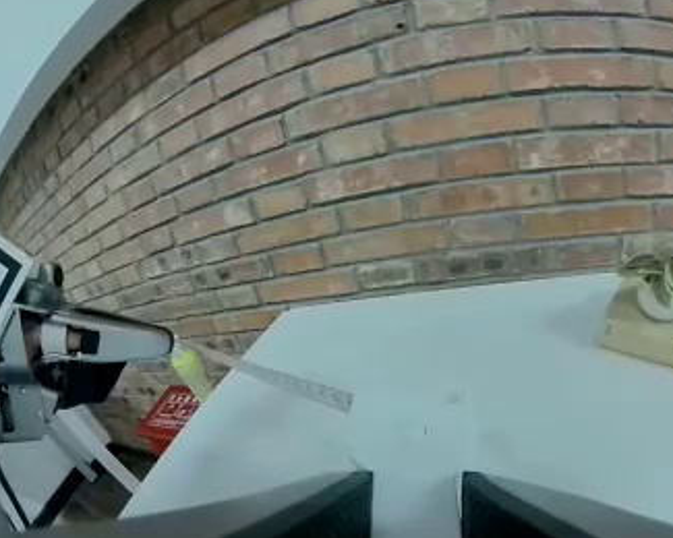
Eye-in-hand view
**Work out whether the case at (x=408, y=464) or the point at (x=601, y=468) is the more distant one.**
the point at (x=601, y=468)

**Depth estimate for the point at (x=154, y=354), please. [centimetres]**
~25.6 centimetres

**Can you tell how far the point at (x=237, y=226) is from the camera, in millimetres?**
~658 millimetres

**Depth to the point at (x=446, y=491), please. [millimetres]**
~83 millimetres

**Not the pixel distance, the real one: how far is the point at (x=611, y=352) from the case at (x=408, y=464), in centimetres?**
~32.8 centimetres

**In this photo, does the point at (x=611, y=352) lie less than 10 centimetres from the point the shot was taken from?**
no

